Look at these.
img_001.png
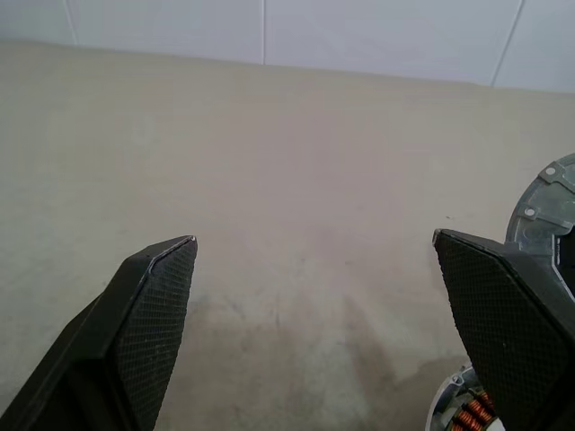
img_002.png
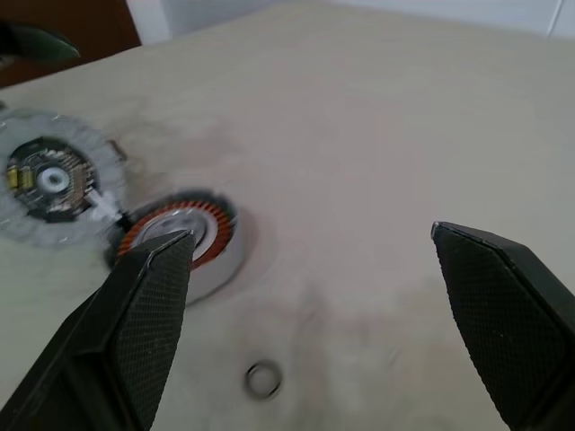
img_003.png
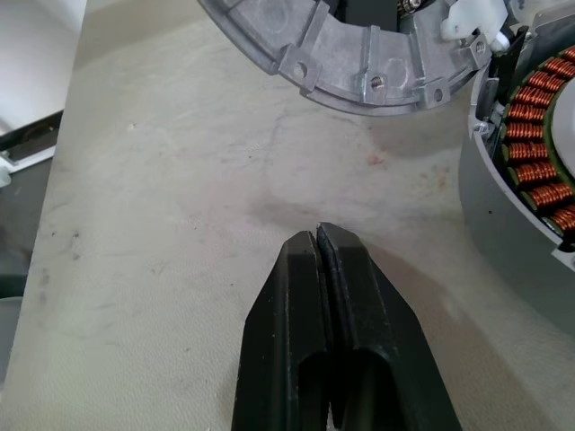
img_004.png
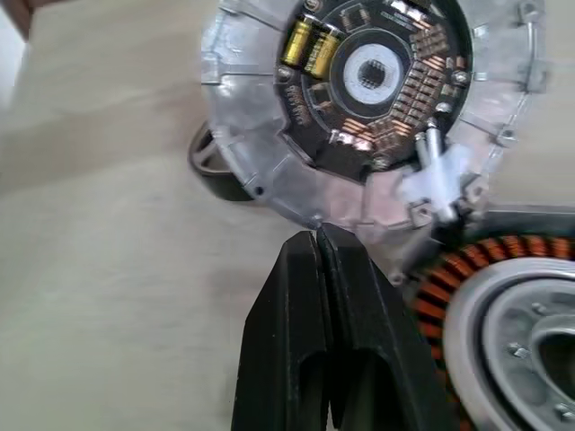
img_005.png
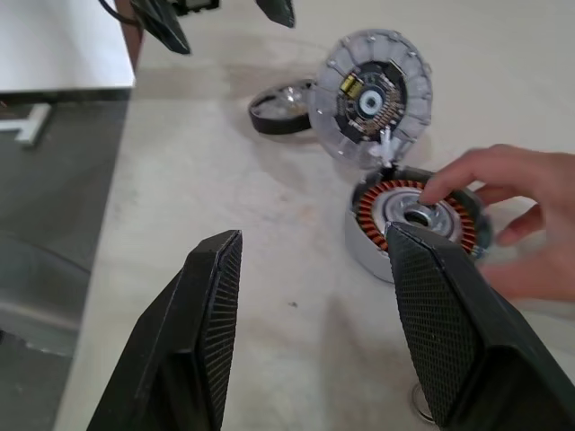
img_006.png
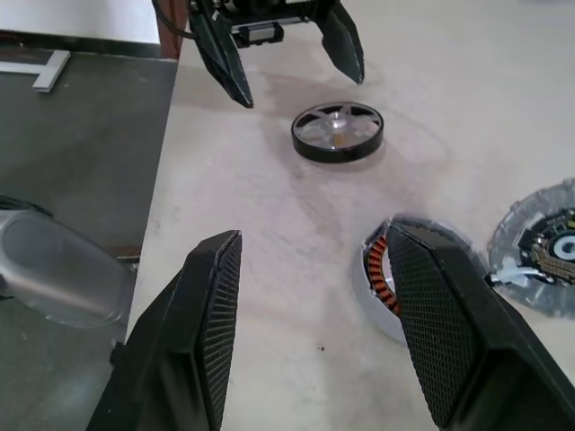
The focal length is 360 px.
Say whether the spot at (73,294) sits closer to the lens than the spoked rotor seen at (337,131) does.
No.
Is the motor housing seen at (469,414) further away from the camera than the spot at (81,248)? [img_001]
No.
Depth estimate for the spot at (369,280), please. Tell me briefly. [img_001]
Approximately 192 millimeters.
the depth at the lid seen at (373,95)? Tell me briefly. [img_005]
The camera is 249 millimeters from the lid seen at (373,95).
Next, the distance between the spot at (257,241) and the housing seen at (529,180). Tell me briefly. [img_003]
Roughly 76 millimeters.
